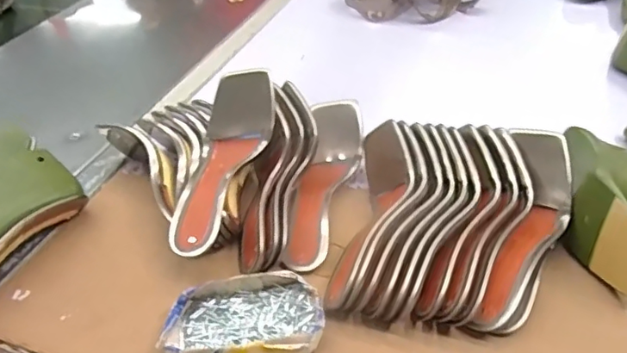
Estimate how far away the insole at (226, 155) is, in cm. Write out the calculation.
Edge pixels: (260, 70), (193, 256)
Physical span ~ 20.4 cm
Apparent span = sqrt((260 - 193)**2 + (256 - 70)**2) = 198 px
Focal length ~ 560 px
Distance from the camera = focal length * physical span / apparent span = 560 * 20.4 / 198 = 57.7 cm
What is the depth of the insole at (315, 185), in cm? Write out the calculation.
Edge pixels: (343, 100), (306, 272)
Physical span ~ 18.8 cm
Apparent span = sqrt((343 - 306)**2 + (272 - 100)**2) = 176 px
Distance from the camera = focal length * physical span / apparent span = 560 * 18.8 / 176 = 59.8 cm
